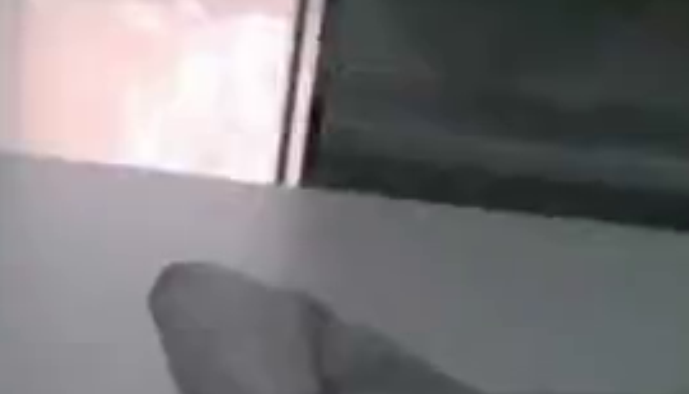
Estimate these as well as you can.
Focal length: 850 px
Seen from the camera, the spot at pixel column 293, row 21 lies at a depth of 6 feet.
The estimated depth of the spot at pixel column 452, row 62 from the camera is 5 feet.
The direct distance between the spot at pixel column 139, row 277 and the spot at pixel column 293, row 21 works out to 4 feet.
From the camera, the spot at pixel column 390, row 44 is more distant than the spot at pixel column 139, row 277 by 4 feet.
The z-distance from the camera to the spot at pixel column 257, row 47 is 6 feet.
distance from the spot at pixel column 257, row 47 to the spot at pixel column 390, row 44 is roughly 1 foot
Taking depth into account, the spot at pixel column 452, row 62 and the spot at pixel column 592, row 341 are 4 feet apart.
